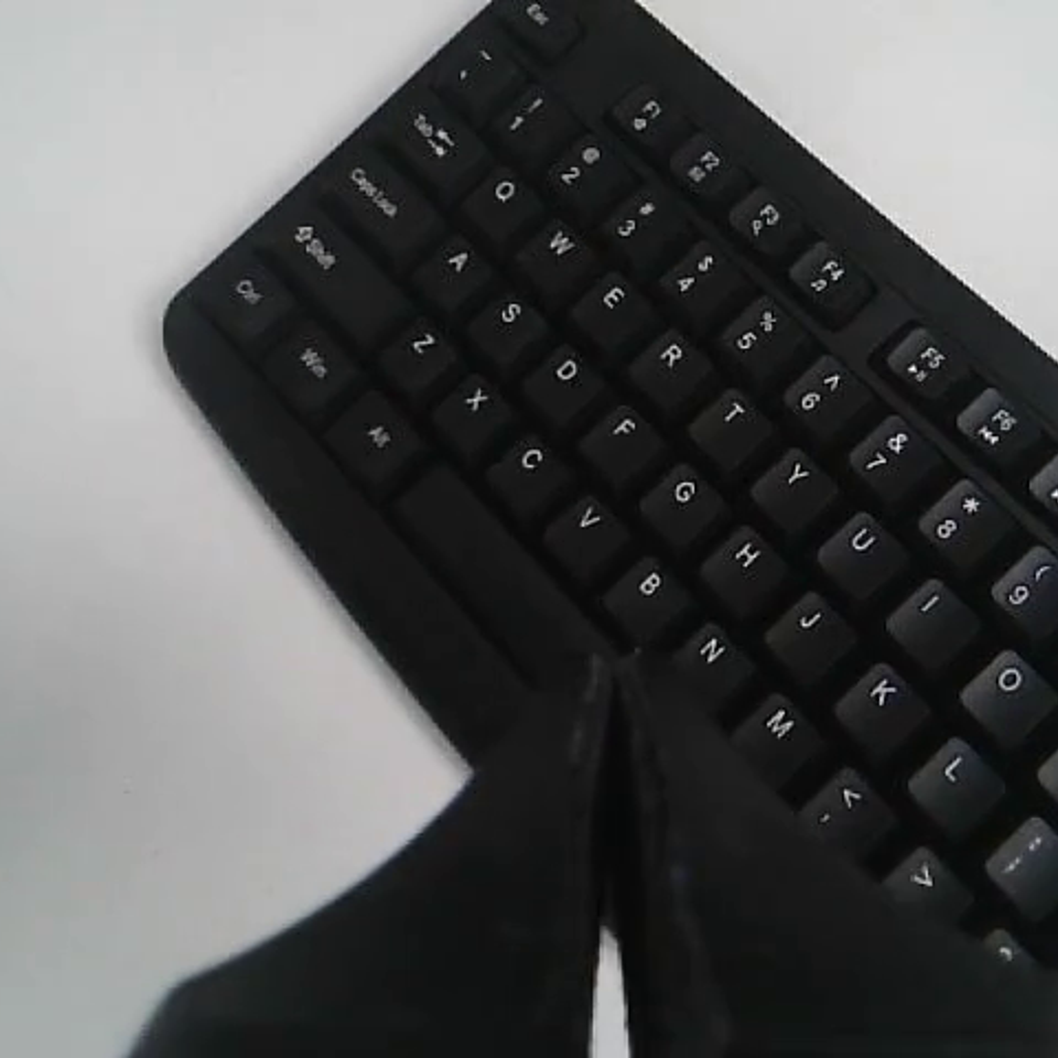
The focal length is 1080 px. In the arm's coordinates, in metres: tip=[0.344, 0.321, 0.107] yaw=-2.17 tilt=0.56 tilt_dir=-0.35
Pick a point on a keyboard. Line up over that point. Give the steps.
Keyboard: at (578, 373)
Spot straight below the gripper: (668, 742)
Error right in the image: about -0.021 m
Error up in the image: about 0.078 m
Image right, in the arm's axes = (cos(yaw), sin(yaw)) = (cos(-2.17), sin(-2.17)) = (-0.564, -0.826)
Image up, in the arm's axes = (-sin(yaw), cos(yaw)) = (0.826, -0.564)
Move = error right * image right + error up * image up = -0.021 * (-0.564, -0.826) + 0.078 * (0.826, -0.564) = (0.076, -0.027) m
Goal = tip + move = (0.344, 0.321) + (0.076, -0.027) = (0.420, 0.294) m
Length of the move = sqrt(0.076^2 + (-0.027)^2) = 0.081 m
Already lined up (within 0.02 m)? 0.081 >= 0.02, so no
